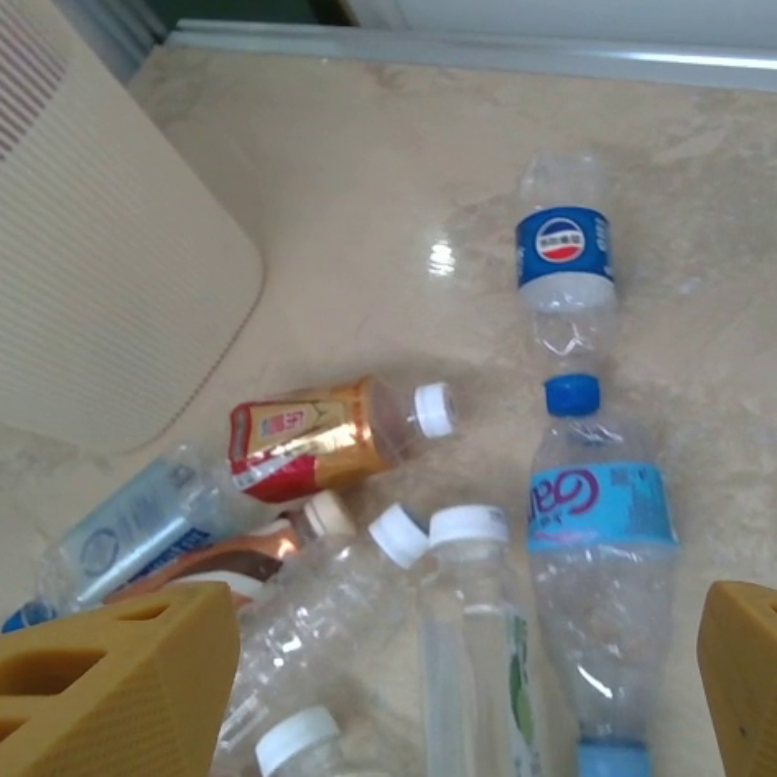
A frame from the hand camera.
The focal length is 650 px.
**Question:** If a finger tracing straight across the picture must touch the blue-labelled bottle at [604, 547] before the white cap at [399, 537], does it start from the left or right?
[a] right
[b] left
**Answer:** a

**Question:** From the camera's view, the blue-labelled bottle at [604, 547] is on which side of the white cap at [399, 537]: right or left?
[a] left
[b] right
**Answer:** b

